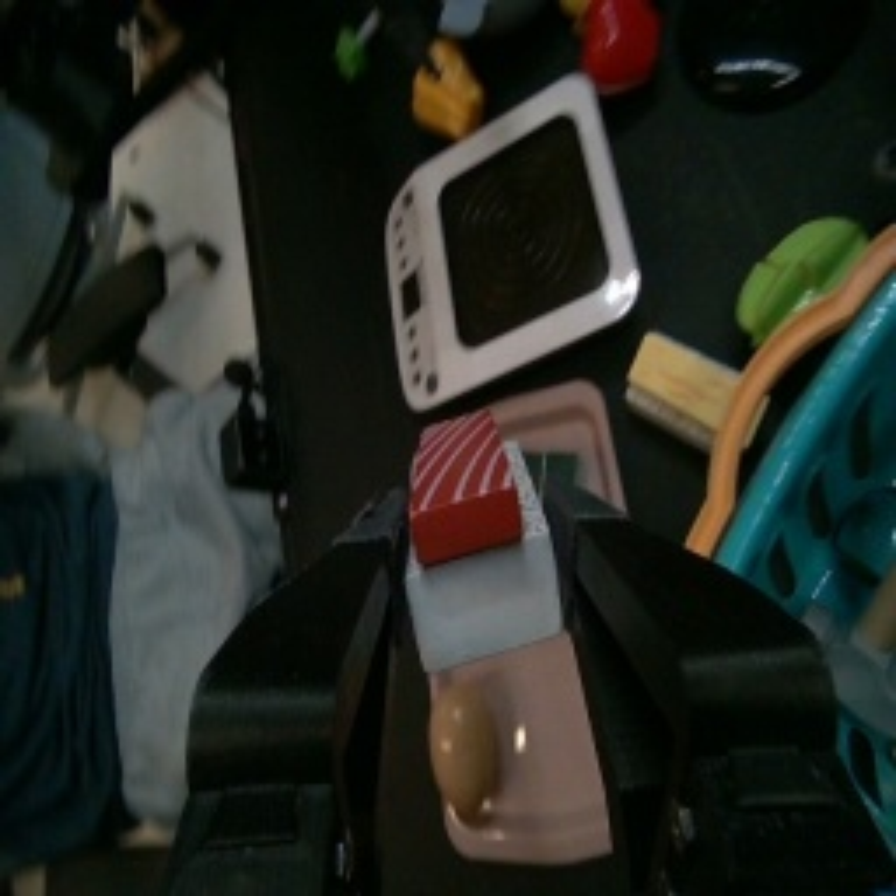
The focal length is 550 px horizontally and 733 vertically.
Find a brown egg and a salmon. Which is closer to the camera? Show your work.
Brown egg: pixel (474, 747), depth ≈ 32.7 cm
Salmon: pixel (467, 537), depth ≈ 11.0 cm
Compare the depths: 11.0 < 32.7
Answer: salmon
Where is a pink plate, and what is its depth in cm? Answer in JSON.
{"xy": [526, 782], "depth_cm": 34.4}
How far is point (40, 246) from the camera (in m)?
1.17
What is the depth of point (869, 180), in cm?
32.7
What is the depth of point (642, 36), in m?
0.38
